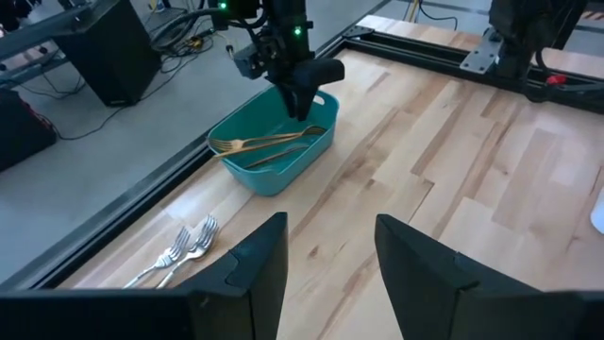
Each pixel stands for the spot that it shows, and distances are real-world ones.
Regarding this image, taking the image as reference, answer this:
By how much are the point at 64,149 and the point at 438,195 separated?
2.47m

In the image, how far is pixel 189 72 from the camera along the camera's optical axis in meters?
2.61

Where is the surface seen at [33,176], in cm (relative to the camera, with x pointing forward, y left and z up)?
(194.3, 174.2, -1.9)

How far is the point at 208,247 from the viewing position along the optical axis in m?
0.45

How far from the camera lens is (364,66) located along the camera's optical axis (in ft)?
2.31

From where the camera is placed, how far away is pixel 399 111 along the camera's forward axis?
1.923 ft

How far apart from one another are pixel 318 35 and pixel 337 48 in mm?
2364

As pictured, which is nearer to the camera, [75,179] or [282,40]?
[282,40]

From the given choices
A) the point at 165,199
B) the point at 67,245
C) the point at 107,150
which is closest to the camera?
the point at 165,199

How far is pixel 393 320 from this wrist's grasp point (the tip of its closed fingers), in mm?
304

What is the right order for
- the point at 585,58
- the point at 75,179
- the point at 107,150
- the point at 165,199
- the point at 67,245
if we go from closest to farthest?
1. the point at 165,199
2. the point at 585,58
3. the point at 67,245
4. the point at 75,179
5. the point at 107,150

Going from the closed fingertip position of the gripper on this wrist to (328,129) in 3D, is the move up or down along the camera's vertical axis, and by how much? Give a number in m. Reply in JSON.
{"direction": "up", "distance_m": 0.090}

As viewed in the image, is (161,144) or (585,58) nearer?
(585,58)

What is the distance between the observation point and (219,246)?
0.45 metres

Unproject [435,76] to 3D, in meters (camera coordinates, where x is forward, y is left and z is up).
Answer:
(0.641, -0.277, 0.203)

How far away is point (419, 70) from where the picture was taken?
0.66 metres

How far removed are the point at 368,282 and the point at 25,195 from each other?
229.3 centimetres

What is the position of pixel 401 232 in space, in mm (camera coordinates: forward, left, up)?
(87, -28, -17)

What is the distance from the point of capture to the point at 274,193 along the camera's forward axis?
49.1 cm

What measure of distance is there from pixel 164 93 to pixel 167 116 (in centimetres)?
33.0

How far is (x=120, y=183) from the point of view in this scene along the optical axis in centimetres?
180.0

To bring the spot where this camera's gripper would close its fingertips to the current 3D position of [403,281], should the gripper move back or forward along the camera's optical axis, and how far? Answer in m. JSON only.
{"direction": "back", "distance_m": 0.028}

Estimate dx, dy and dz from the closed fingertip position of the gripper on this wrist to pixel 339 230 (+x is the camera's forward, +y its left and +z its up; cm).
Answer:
(33.2, -4.0, -6.4)

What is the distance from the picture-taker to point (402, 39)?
2.401 ft

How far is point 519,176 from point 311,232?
32.4 cm

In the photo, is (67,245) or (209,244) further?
(67,245)
